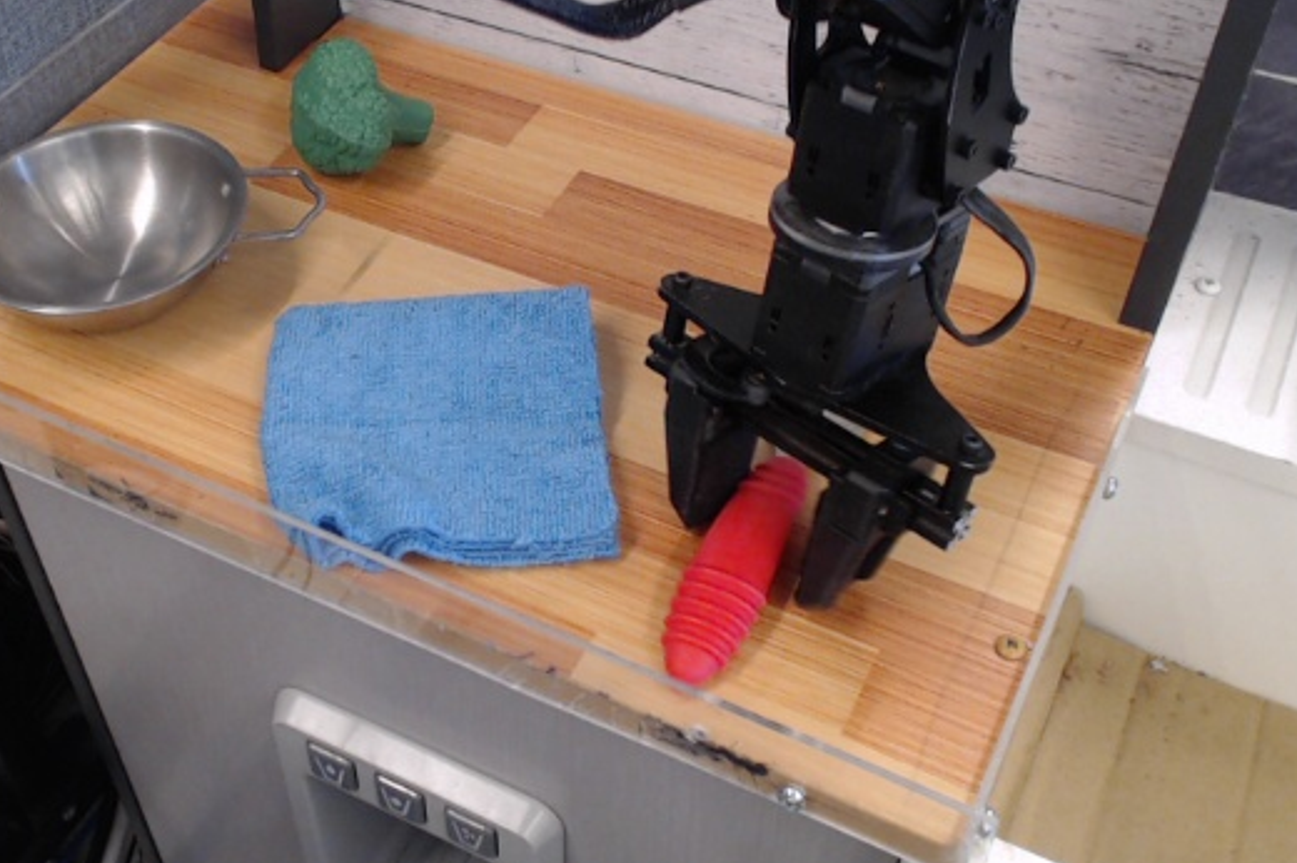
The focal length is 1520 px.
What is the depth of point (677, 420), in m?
0.419
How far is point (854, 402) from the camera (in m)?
0.379
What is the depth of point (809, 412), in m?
0.405
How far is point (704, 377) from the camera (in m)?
0.409
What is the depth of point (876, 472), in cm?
38.0
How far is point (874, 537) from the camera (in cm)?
38.5
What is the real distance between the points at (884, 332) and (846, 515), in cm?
4.7
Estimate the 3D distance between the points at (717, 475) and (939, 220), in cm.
10.1
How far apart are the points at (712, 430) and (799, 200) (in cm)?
7.8
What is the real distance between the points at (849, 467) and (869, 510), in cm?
1.4
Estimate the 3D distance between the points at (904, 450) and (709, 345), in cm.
6.2
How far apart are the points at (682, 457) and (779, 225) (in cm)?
8.7
